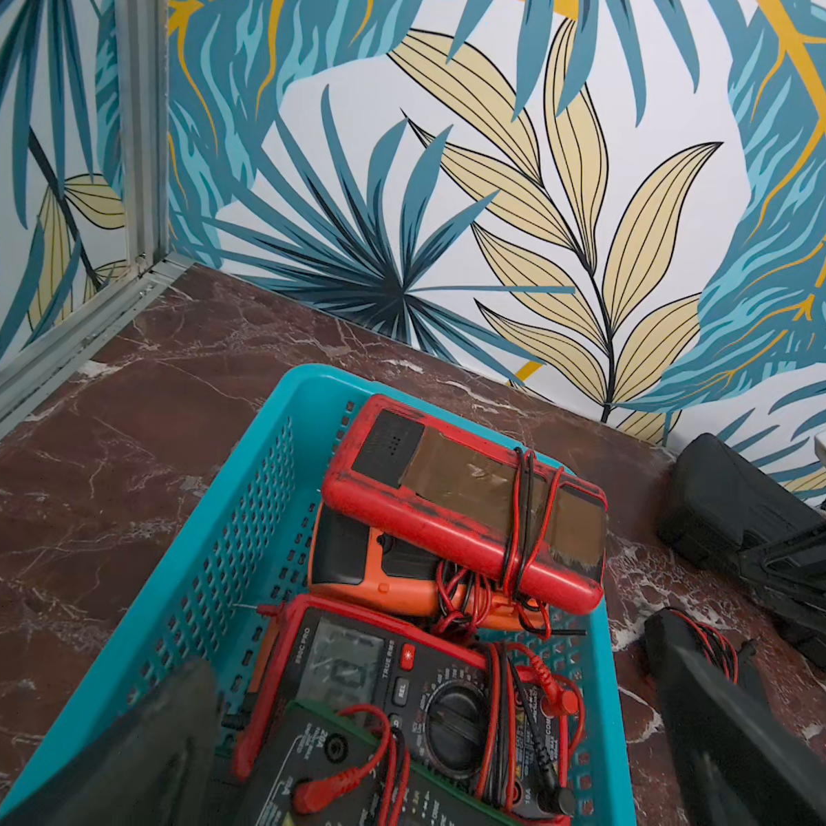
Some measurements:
* **jaw tip to the red multimeter seen at [420, 477] distance:** 8.1 inches.
* **measured depth of the orange multimeter seen at [374, 572]:** 11.8 inches.
* **claw tip to the teal basket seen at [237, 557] distance:** 9.6 inches.
* **the orange multimeter seen at [374, 572] lateral offset from jaws:** Left by 1.7 inches.
